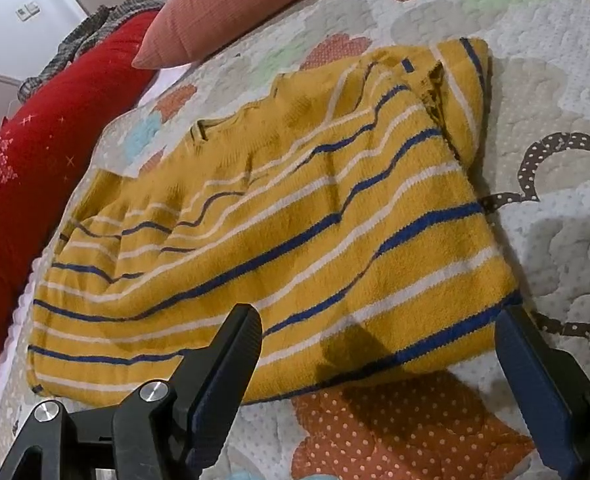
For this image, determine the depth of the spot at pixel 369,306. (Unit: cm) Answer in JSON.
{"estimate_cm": 15.1}
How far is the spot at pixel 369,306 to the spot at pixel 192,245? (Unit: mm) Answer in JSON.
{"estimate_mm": 136}
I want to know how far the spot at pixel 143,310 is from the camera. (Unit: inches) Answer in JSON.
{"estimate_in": 9.7}
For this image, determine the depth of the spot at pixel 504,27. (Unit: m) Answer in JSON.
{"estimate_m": 0.251}
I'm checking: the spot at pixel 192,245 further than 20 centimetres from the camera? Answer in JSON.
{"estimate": true}
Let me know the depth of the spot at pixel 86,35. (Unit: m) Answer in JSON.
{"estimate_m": 1.107}
